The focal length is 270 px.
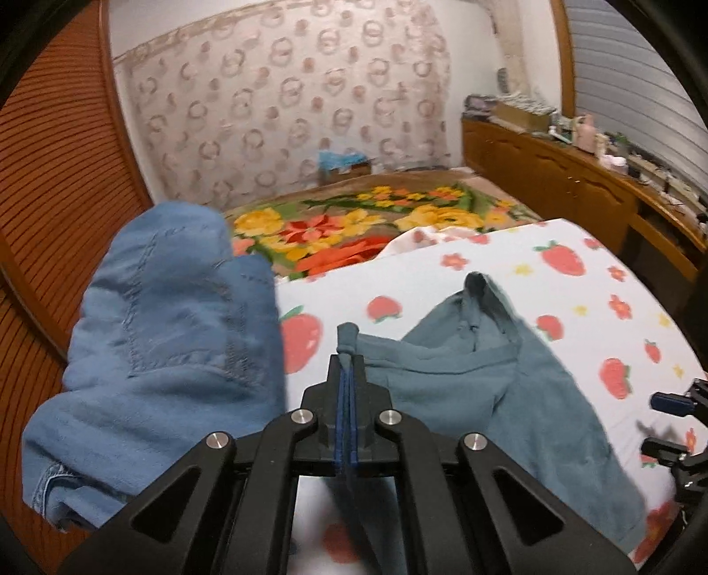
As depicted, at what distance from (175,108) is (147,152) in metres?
0.392

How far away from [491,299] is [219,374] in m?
0.237

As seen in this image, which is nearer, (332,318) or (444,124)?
(332,318)

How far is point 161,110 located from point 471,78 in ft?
7.620

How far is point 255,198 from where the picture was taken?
1907 millimetres

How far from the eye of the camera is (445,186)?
1.221 meters

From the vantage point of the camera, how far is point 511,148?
139.8 cm

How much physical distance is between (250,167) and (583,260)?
79.15 inches

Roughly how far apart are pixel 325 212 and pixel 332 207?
1.72 inches

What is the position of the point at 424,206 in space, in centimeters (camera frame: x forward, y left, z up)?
(107.7, -30.9, 39.1)

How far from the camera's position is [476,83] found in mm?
1533

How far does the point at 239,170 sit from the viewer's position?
1.739 m

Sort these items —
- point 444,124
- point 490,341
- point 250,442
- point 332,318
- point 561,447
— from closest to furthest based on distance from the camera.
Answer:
point 250,442, point 561,447, point 490,341, point 332,318, point 444,124

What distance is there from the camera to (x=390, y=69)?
4.687 ft

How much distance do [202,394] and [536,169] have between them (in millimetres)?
1878

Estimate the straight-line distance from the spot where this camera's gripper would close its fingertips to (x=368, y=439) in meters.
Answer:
0.057

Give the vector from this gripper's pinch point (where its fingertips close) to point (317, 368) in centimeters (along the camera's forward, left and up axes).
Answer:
(10.0, 2.8, -2.3)

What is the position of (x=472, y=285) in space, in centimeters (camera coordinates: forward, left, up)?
(25.6, -12.1, 1.5)

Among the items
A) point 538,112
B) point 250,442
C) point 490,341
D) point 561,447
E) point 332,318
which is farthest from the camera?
point 538,112

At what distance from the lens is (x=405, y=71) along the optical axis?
1.450m

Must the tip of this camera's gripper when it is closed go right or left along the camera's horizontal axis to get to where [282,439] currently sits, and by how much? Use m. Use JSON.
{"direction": "left", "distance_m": 0.018}

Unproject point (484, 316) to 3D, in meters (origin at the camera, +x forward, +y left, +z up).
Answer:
(0.239, -0.126, -0.015)

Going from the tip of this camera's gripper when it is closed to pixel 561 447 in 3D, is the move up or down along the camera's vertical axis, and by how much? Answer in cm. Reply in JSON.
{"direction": "down", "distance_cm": 7.1}

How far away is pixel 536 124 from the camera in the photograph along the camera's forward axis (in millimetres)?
1210

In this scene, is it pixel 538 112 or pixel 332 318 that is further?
pixel 538 112

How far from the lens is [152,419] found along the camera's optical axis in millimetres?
83

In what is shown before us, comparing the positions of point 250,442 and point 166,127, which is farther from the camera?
point 166,127
